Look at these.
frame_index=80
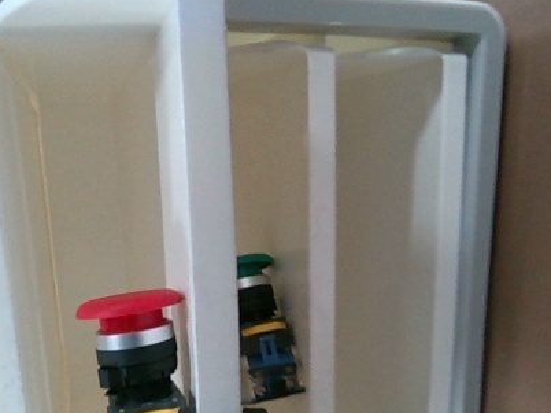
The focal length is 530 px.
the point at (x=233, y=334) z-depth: 14 cm
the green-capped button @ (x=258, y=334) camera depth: 27 cm
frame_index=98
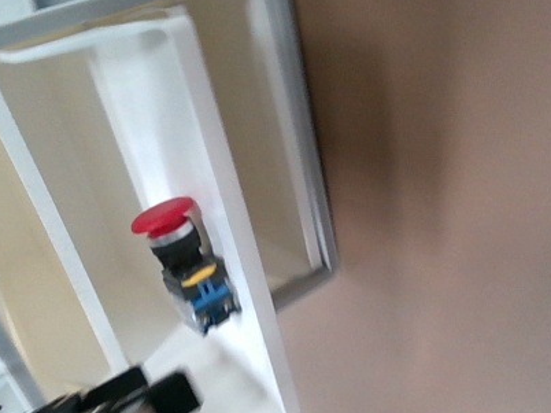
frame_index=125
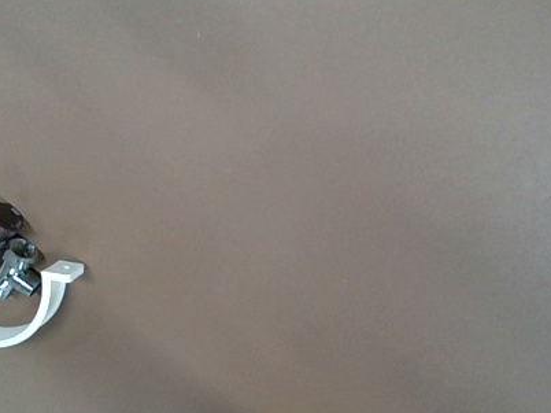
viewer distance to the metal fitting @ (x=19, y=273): 43 cm
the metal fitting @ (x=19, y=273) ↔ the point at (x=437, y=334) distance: 34 cm
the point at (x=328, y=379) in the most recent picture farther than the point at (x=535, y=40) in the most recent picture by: 10 cm
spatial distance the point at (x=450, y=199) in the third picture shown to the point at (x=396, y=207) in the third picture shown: 4 cm
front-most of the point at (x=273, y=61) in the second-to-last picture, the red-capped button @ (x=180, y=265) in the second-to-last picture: the red-capped button @ (x=180, y=265) in the second-to-last picture
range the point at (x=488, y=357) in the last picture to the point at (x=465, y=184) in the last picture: 14 cm
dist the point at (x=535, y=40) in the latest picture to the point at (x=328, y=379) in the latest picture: 29 cm
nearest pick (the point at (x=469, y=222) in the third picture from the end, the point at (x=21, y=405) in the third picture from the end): the point at (x=21, y=405) in the third picture from the end
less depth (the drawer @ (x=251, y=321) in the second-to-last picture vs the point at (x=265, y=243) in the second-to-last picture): the drawer @ (x=251, y=321) in the second-to-last picture
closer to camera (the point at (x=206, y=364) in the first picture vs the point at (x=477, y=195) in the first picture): the point at (x=206, y=364) in the first picture
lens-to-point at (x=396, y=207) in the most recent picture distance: 38 cm
